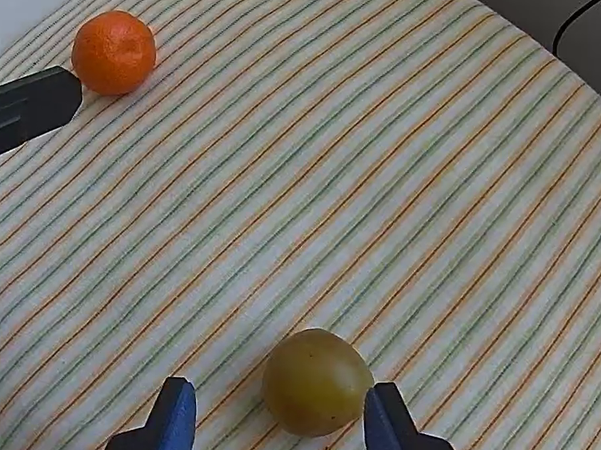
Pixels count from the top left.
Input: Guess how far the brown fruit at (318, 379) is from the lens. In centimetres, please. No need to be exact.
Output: 14
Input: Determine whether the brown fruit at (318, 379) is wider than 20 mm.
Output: Yes.
